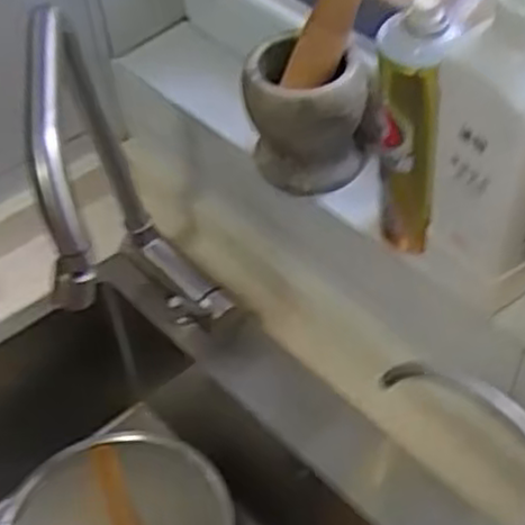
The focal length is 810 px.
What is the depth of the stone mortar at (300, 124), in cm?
70.6
